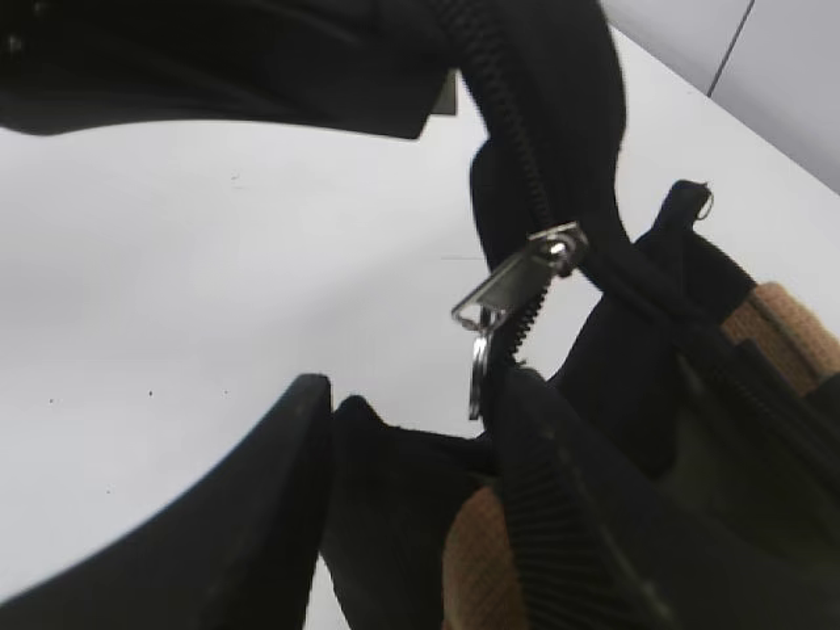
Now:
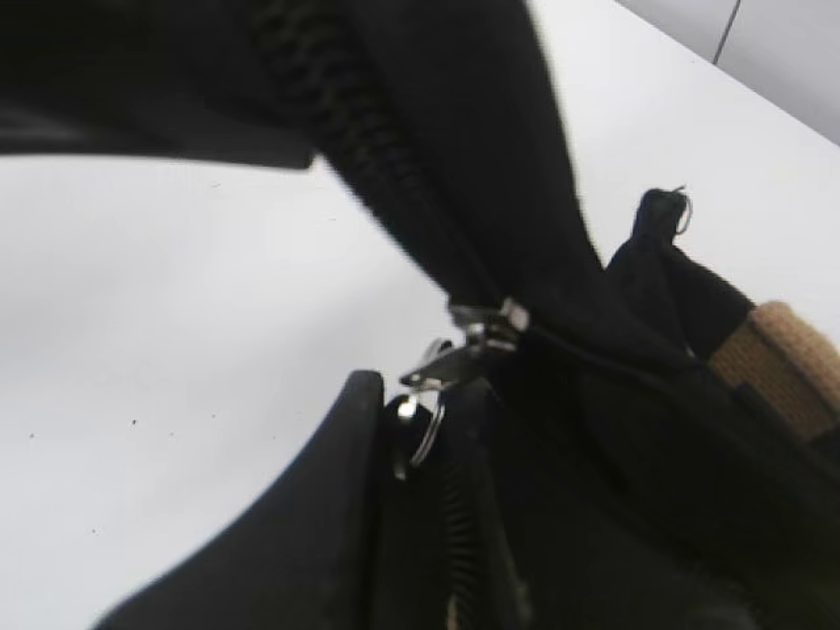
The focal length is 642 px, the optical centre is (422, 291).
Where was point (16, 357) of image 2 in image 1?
[36, 326]
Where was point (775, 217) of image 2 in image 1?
[759, 238]
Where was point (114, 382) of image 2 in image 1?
[133, 355]
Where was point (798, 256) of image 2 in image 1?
[779, 275]
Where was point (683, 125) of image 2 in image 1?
[678, 150]
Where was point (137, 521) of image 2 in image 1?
[150, 486]
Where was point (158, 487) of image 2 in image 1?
[172, 455]
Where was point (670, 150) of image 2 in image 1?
[665, 171]
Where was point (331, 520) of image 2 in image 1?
on the gripper
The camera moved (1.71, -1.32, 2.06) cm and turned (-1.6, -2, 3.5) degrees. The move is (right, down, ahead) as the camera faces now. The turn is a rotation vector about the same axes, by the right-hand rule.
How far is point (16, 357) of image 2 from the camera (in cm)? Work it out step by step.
Match in image 1: (36, 326)
Lens distortion: small
With the camera's turn undone = (36, 326) rotated by (1.6, 2, -3.5) degrees = (69, 330)
Shift in x = 69 - 16 = 53 px
Pixels from centre = 69 - 422 = -353 px
Depth = (focal length * move right - pixels from centre * move ahead) / shift = (642 * 1.71 - (-353) * 2.06) / 53 = (1097.82 - (-727.18)) / 53 = 1825 / 53 = 34.4 cm
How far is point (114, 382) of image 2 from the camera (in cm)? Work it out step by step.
Match in image 1: (133, 355)
Lens distortion: small
With the camera's turn undone = (133, 355) rotated by (1.6, 2, -3.5) degrees = (164, 353)
Shift in x = 164 - 114 = 50 px
Pixels from centre = 164 - 422 = -258 px
Depth = (focal length * move right - pixels from centre * move ahead) / shift = (642 * 1.71 - (-258) * 2.06) / 50 = (1097.82 - (-531.48)) / 50 = 1629.3 / 50 = 32.6 cm
